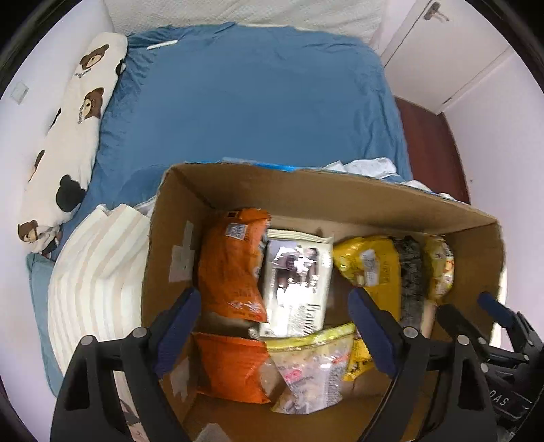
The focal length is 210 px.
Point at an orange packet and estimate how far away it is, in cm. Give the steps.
Location: (231, 251)
Edge pixels: (231, 317), (235, 211)
Apparent size = √((235 - 231)² + (317 - 211)²) = 106 px
Physical size ≈ 9.4 cm
Distance = focal length × physical size / apparent size = 210 × 9.4 / 106 = 18.6 cm
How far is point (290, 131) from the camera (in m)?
0.553
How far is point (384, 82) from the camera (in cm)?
60.5
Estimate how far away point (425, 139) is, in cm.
115.8
